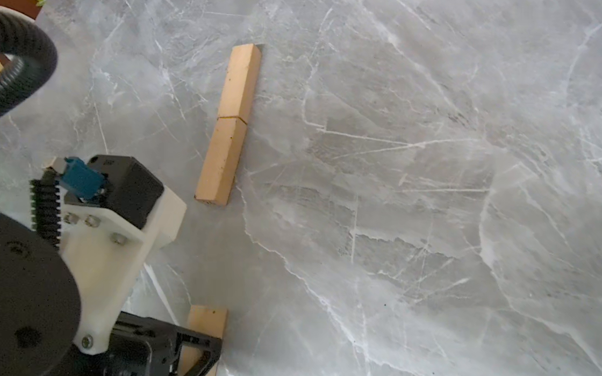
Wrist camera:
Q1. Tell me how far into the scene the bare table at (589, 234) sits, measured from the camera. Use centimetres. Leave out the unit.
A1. 19.9

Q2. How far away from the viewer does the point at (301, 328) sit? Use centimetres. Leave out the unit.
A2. 26.7

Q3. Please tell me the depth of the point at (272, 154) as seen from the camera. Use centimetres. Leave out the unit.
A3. 33.8

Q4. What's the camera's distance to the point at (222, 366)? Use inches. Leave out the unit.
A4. 11.2

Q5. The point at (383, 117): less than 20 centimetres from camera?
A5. No

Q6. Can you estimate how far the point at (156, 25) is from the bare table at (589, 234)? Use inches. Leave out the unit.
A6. 19.5

